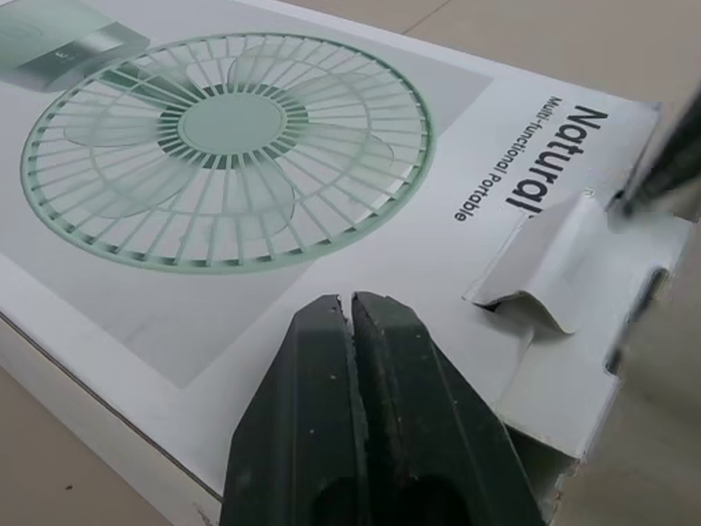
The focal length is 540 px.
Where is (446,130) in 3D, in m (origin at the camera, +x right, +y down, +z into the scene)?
(0.027, -0.037, 0.153)

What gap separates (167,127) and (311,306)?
0.080 m

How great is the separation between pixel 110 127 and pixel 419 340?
0.114 m

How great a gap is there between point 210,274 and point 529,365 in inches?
2.66

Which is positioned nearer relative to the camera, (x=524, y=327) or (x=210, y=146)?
(x=524, y=327)

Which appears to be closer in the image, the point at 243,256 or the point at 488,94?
the point at 243,256

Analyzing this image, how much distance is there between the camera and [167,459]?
3.44 inches

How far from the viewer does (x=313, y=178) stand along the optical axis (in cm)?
13.6

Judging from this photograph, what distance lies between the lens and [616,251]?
0.416 feet

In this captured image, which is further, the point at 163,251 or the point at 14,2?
the point at 14,2

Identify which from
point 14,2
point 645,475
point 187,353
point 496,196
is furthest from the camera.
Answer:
point 14,2

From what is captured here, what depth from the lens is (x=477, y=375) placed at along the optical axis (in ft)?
0.335

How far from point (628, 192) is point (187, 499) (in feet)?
0.411

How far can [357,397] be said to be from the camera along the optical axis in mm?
70

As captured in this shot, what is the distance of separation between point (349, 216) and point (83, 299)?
6.1 centimetres

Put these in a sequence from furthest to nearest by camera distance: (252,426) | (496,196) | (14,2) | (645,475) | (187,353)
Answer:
(14,2)
(645,475)
(496,196)
(187,353)
(252,426)

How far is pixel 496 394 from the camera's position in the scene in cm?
10.0

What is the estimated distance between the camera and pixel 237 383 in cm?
9.6

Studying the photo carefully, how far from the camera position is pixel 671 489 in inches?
6.32

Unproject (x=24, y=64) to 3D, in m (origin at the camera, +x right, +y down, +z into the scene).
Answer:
(-0.107, -0.065, 0.170)

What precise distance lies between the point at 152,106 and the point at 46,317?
76 mm

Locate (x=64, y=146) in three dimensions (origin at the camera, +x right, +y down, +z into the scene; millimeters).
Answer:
(-78, -32, 142)

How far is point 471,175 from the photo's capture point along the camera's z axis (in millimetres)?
140
